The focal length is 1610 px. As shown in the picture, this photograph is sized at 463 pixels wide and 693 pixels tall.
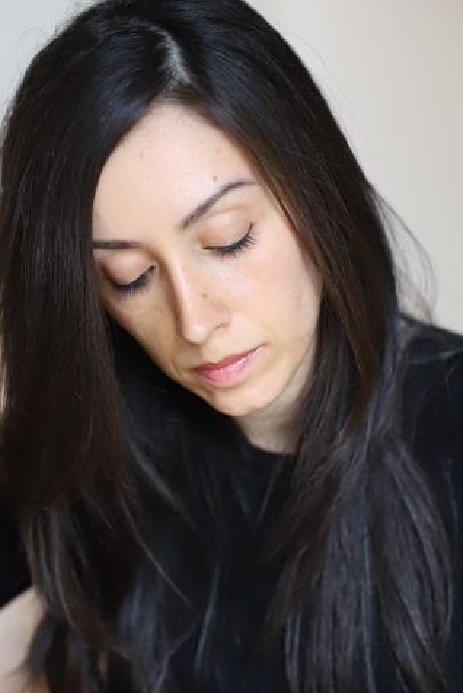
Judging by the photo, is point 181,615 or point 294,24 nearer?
point 181,615

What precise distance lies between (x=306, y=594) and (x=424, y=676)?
10 cm

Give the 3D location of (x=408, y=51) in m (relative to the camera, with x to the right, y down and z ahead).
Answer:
(0.35, -0.58, 3.20)

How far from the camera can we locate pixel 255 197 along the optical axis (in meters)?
1.05

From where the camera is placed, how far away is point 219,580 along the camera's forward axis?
4.02 feet

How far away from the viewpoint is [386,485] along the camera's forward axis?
1.13m

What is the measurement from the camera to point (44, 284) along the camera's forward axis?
42.4 inches

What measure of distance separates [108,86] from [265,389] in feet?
0.76

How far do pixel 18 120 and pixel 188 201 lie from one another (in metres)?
0.13

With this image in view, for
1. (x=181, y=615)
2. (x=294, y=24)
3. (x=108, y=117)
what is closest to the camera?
(x=108, y=117)

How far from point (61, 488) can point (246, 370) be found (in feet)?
0.60

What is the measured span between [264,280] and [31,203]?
161mm

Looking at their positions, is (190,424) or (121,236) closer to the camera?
(121,236)

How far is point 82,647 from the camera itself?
1.27 m

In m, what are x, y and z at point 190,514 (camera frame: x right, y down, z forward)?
(-0.03, 0.13, 1.24)

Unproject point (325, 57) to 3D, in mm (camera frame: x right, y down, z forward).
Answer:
(208, -639, 3621)

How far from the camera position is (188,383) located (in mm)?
1131

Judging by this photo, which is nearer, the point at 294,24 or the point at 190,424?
the point at 190,424

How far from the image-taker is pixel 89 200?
1.04 metres

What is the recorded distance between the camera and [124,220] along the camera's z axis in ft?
3.44

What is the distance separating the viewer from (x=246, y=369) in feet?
3.59

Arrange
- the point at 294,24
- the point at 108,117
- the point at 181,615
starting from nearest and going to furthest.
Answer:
1. the point at 108,117
2. the point at 181,615
3. the point at 294,24

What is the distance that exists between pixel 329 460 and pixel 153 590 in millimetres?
209
